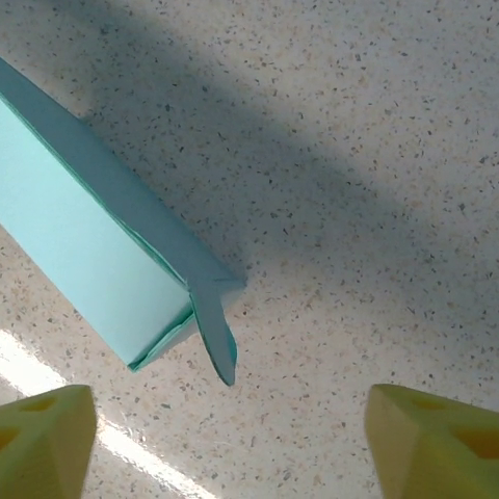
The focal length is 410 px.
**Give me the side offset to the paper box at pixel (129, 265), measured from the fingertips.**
Something like 3.5 centimetres left.

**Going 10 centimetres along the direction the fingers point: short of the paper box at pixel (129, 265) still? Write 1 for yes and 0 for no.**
0

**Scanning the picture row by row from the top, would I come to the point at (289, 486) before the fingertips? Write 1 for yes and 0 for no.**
0.

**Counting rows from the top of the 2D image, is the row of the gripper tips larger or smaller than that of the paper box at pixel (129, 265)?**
The row number is larger for the gripper tips.

